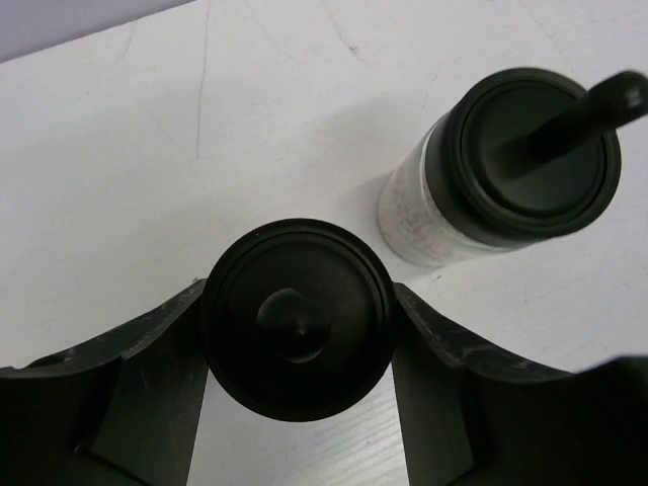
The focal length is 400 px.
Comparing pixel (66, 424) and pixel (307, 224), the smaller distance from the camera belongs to pixel (66, 424).
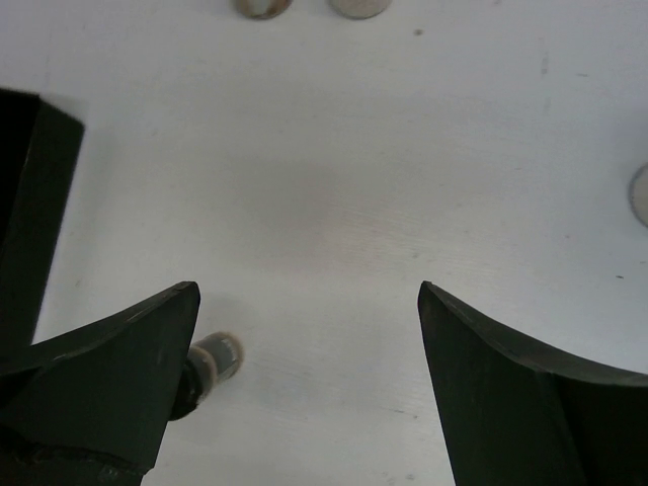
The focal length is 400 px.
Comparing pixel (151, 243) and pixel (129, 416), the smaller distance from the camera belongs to pixel (129, 416).
